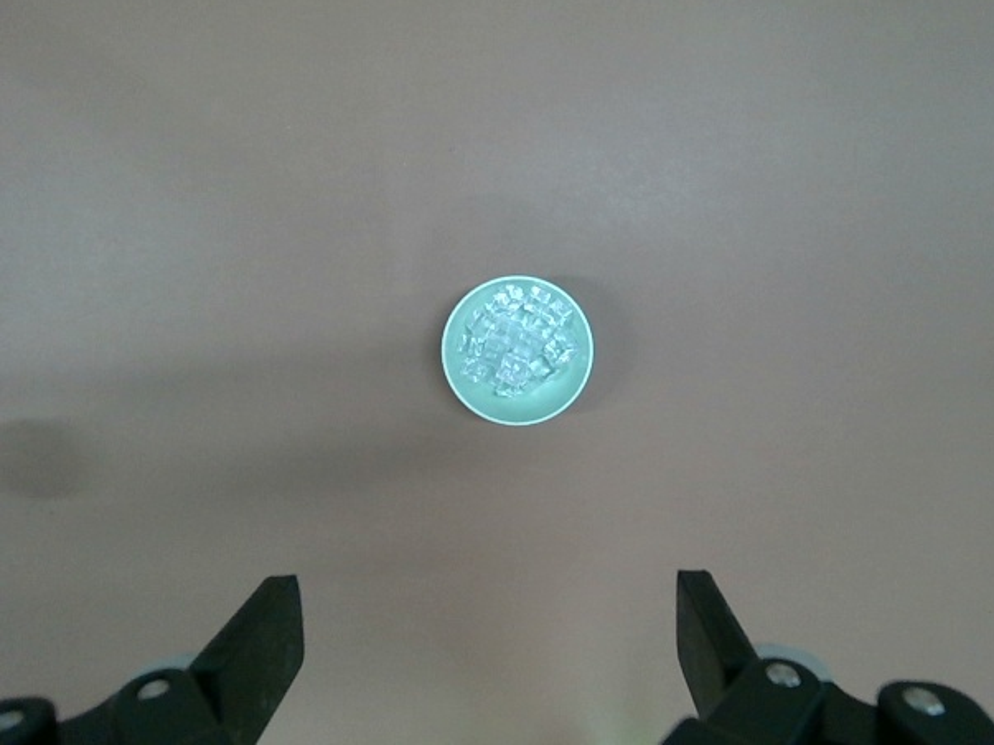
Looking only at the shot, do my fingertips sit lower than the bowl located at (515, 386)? yes
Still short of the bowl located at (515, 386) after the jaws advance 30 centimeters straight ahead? yes
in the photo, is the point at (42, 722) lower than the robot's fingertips yes
